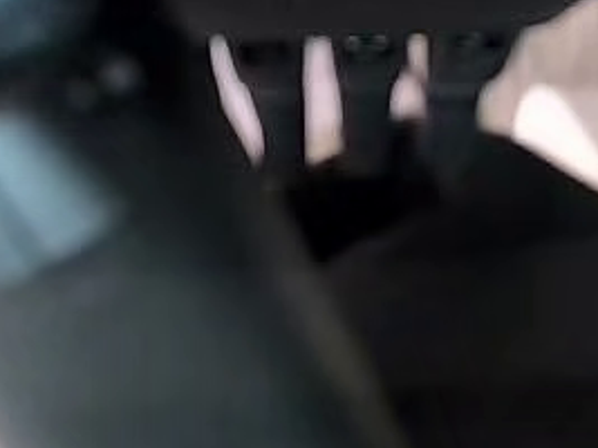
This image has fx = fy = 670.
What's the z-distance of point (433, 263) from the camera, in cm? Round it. Approximately 16 cm.
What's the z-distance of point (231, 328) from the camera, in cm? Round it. Approximately 7 cm.
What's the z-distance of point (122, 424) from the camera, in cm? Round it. Approximately 7 cm.
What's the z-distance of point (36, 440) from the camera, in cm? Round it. Approximately 7 cm.
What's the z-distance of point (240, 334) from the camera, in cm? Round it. Approximately 7 cm.
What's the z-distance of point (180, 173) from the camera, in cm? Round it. Approximately 6 cm.
